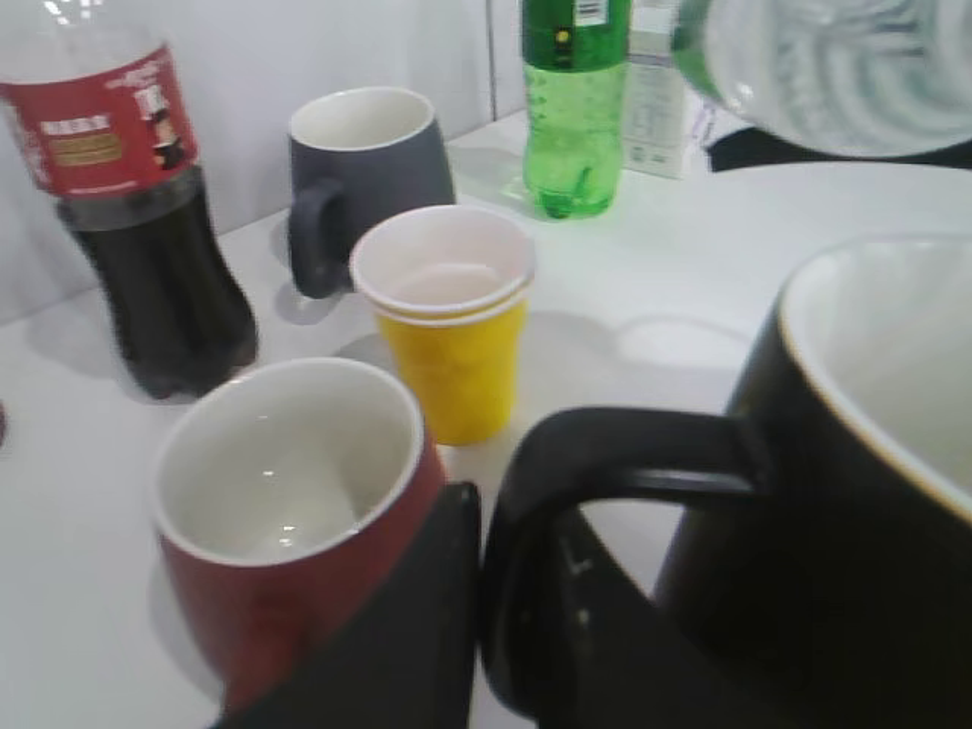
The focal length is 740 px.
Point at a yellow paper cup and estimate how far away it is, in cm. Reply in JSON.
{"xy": [448, 325], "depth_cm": 26.9}
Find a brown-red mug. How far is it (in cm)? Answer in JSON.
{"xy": [290, 532], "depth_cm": 26.9}
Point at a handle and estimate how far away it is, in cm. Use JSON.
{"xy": [608, 486], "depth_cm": 8.8}
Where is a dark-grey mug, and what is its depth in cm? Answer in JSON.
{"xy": [366, 173], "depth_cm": 36.4}
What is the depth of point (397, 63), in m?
0.496
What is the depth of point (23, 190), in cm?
39.1
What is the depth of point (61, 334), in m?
0.399
